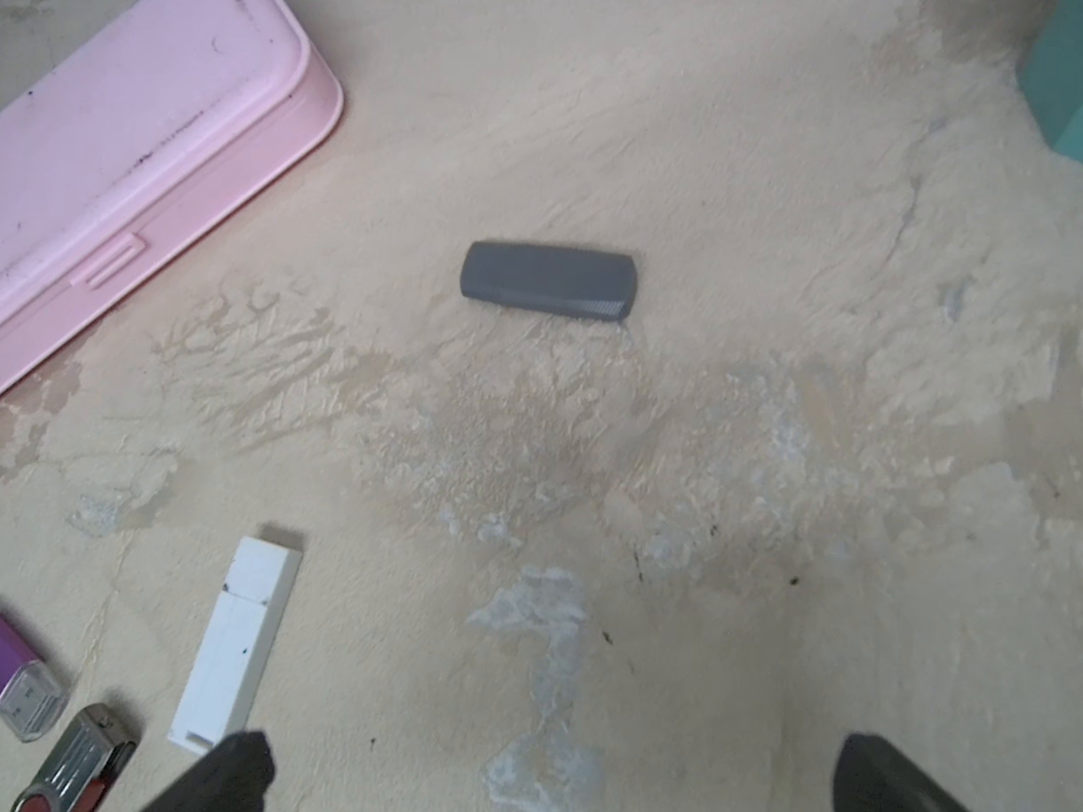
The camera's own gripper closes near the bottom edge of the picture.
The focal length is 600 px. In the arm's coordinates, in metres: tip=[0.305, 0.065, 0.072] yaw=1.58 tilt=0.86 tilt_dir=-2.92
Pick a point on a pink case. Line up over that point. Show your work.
Pink case: pixel (198, 95)
Where the gripper would land: (613, 743)
Gap right in the picture ≈ -0.134 m
Gap up in the picture ≈ 0.191 m
Picture right, in the arm's axes = (cos(yaw), sin(yaw)) = (cos(1.58), sin(1.58)) = (-0.009, 1.000)
Picture up, in the arm's axes = (-sin(yaw), cos(yaw)) = (-1.000, -0.009)
Move = gap right × picture right + gap up × picture up = -0.134 × (-0.009, 1.000) + 0.191 × (-1.000, -0.009) = (-0.190, -0.136) m
New position = tip + move = (0.305, 0.065) + (-0.190, -0.136) = (0.115, -0.071) m
Distance to move = √((-0.190)² + (-0.136)²) = 0.234 m
Lined up before moving (within 0.02 m)? 0.234 ≥ 0.02, so no
